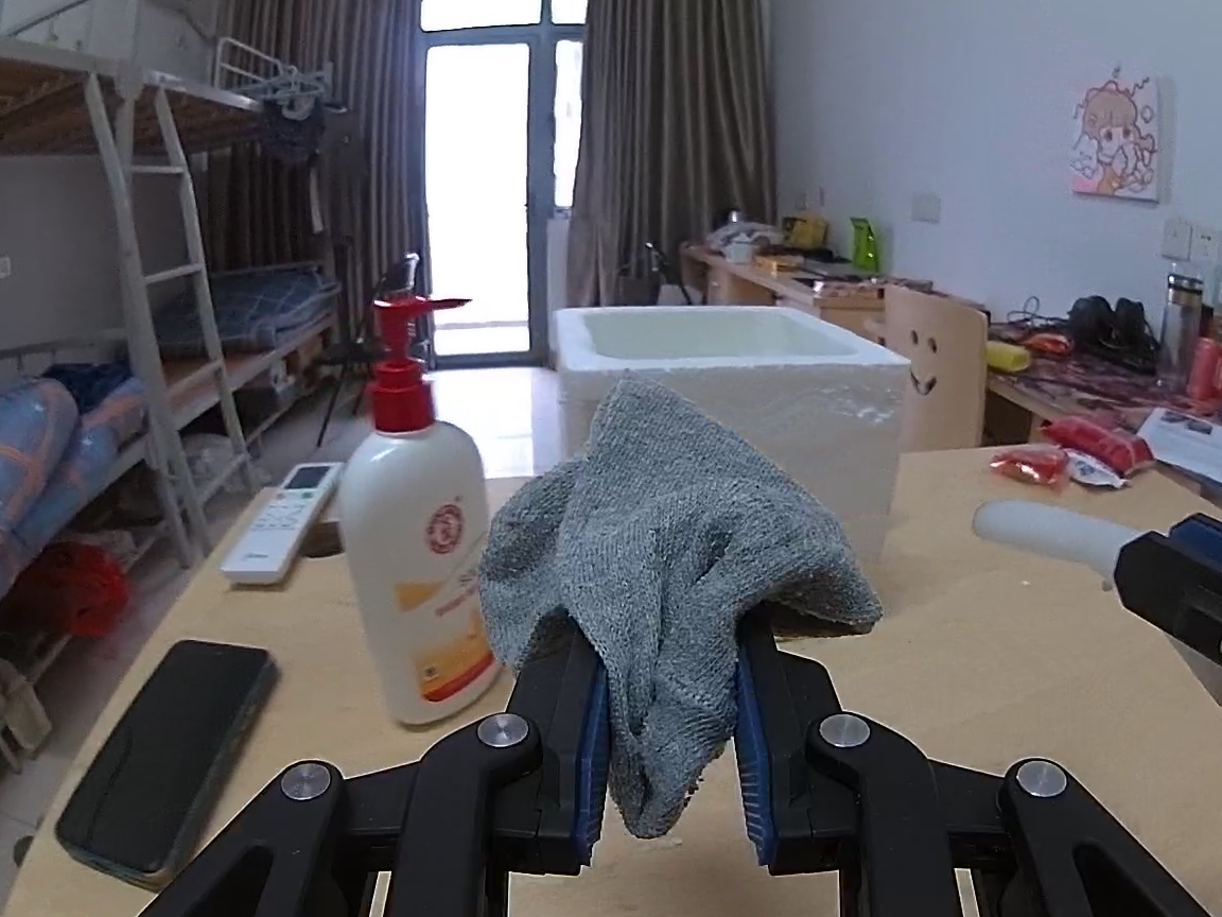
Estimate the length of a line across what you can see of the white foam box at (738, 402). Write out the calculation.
Real size ≈ 19.1 cm
Endpoints: (558, 337), (897, 459)
Size in the image = √((897 − 558)² + (459 − 337)²) = 360 px
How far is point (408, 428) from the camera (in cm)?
25.0
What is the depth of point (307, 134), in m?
2.286
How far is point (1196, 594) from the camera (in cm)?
10.0
